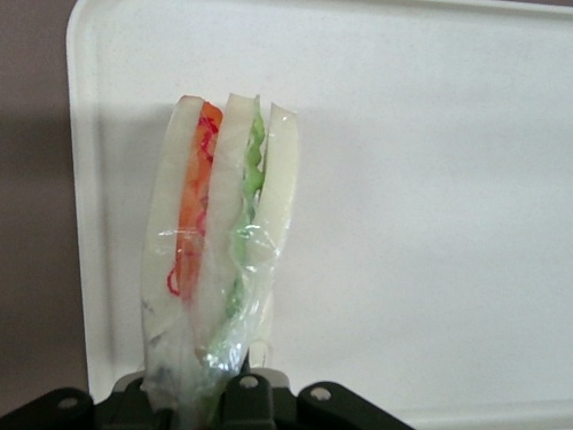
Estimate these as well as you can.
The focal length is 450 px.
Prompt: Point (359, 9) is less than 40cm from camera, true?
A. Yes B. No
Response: A.

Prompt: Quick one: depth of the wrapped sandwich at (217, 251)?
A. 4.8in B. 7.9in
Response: A.

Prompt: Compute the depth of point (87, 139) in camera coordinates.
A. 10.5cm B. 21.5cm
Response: B.

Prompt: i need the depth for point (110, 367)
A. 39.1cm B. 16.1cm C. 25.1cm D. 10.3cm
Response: C.

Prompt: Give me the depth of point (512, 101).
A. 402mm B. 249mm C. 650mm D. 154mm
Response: B.

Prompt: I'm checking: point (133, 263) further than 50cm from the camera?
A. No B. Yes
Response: A.

